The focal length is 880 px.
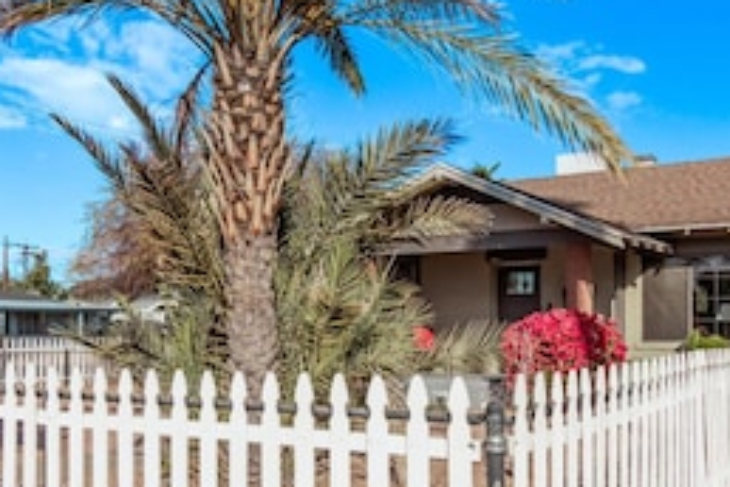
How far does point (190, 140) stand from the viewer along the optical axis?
383 inches

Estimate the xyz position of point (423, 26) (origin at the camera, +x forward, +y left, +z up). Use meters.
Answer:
(7.54, -0.49, 1.77)

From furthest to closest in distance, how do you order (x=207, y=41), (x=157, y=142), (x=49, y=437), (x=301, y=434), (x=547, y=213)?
1. (x=547, y=213)
2. (x=157, y=142)
3. (x=207, y=41)
4. (x=49, y=437)
5. (x=301, y=434)

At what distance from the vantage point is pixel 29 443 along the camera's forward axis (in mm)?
4842

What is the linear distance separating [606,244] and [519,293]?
2409mm

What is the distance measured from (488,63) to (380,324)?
2.65 metres

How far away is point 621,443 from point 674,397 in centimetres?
118

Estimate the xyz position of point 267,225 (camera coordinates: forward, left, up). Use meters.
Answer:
(6.80, 0.74, 0.12)

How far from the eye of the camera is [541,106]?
7.30 meters

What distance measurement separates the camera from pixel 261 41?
6837 mm

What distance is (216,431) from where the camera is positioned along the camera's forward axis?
4.22 meters

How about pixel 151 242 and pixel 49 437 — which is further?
pixel 151 242

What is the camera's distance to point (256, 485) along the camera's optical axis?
700cm

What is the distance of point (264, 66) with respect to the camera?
689cm

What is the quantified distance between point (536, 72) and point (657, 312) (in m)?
10.5

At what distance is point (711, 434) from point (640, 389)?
1.93 m

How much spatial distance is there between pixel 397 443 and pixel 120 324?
5.37 m

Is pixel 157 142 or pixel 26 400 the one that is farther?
pixel 157 142

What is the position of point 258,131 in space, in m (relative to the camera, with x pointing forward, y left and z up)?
(6.85, 0.80, 0.83)

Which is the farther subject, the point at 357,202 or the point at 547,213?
the point at 547,213

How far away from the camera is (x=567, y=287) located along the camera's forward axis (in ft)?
51.0

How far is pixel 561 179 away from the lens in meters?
21.5

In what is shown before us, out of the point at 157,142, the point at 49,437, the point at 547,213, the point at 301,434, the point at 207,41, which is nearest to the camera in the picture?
the point at 301,434
